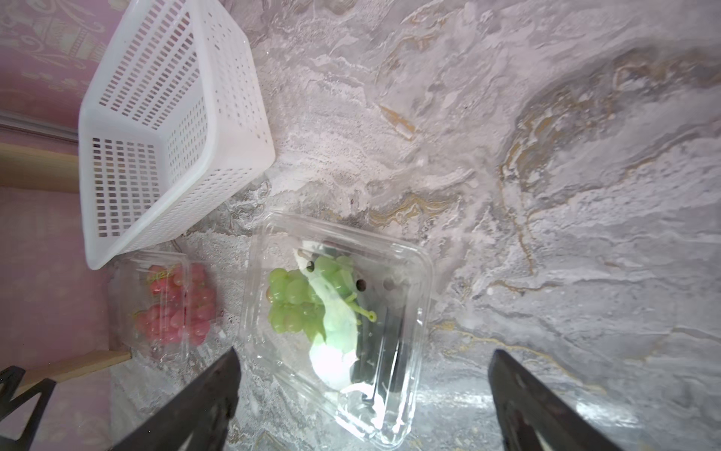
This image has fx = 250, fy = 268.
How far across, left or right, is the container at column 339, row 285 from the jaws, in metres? left 0.019 m
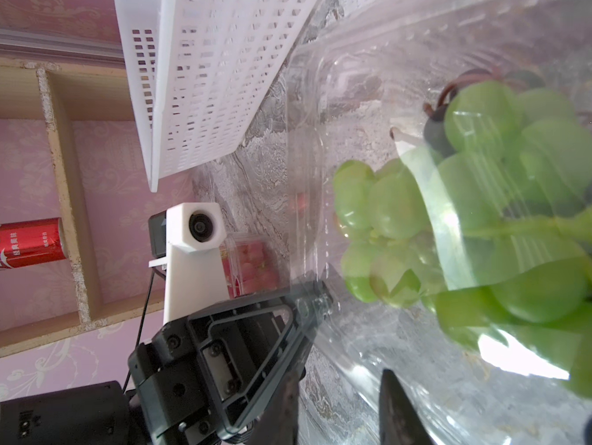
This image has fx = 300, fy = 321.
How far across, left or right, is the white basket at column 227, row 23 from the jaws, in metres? left 0.065 m
